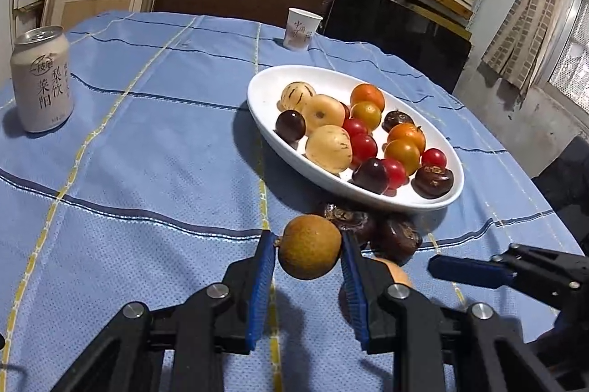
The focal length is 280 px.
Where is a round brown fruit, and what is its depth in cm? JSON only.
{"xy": [309, 253], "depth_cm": 11.2}
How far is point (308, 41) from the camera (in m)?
0.543
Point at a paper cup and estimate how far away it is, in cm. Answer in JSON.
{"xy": [303, 28], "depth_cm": 51.5}
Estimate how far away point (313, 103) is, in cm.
27.4
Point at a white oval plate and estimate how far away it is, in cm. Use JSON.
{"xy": [265, 84], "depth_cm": 30.3}
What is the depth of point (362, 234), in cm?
19.3
